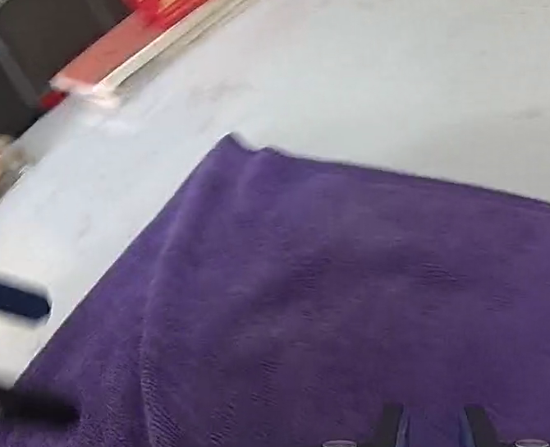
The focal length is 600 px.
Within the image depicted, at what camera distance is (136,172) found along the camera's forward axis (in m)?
0.489

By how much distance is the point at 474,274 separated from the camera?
25.0 cm

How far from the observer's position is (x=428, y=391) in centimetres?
22.1

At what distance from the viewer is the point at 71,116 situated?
0.696 m

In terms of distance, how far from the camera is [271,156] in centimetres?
38.8

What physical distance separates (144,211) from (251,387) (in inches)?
8.06

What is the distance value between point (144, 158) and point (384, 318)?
0.306 meters

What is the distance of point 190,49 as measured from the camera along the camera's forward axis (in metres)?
0.652

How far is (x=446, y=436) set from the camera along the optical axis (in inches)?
8.04

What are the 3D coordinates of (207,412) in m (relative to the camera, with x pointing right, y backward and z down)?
(-0.033, -0.269, 0.084)

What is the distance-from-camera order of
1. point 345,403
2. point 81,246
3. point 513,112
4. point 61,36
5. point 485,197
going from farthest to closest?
point 61,36 > point 81,246 > point 513,112 > point 485,197 > point 345,403

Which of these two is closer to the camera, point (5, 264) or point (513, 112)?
point (513, 112)

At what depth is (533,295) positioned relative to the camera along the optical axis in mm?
228

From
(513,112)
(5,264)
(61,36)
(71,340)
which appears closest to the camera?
(513,112)

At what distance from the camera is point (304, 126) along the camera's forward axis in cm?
41.2

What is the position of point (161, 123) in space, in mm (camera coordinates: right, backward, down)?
(-103, -537, -88)

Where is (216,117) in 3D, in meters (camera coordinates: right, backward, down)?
(-0.049, -0.490, -0.084)

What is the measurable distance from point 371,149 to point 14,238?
1.138 ft

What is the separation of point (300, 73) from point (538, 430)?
0.356 meters

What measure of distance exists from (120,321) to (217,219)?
84mm

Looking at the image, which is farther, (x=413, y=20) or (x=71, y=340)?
(x=413, y=20)

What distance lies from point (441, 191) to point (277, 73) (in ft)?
0.791

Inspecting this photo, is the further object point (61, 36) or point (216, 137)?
point (61, 36)
